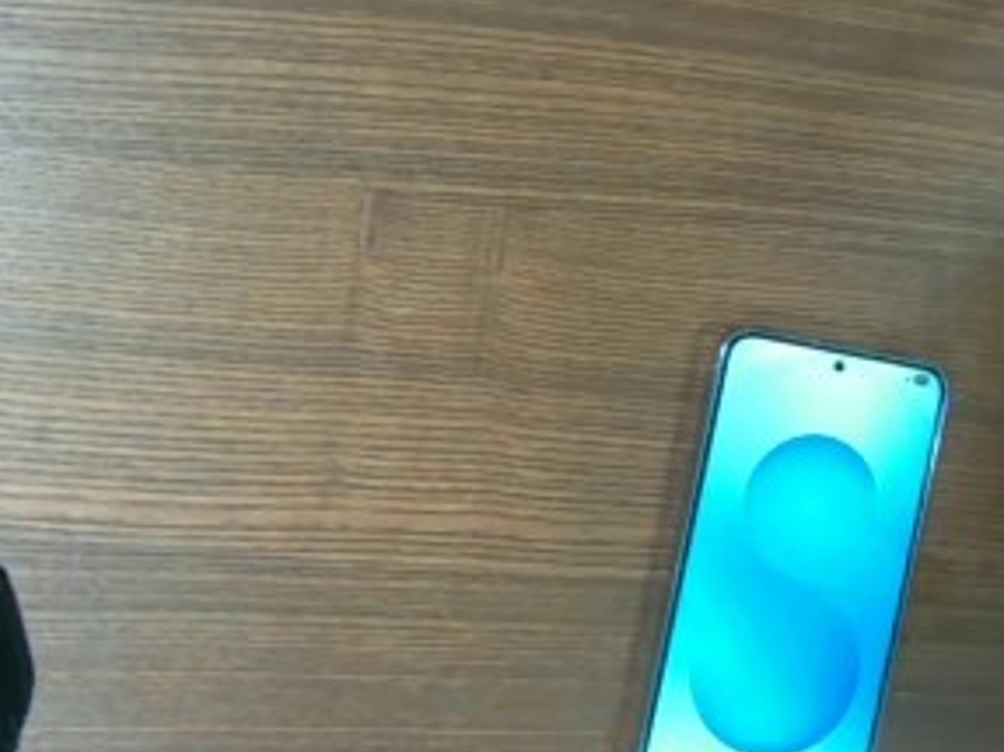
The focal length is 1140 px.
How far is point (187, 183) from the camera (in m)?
0.303
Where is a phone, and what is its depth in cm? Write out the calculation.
Position in the image: (820, 445)
Edge pixels: (678, 574), (898, 619)
Size in pixels = sqrt((898 - 678)**2 + (619 - 574)**2) = 225 px
Actual size ~ 6.8 cm
Distance from the camera = focal length * actual size / size in pixels = 1140 * 6.8 / 225 = 34.5 cm
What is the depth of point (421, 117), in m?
0.315
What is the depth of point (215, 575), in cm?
30.6
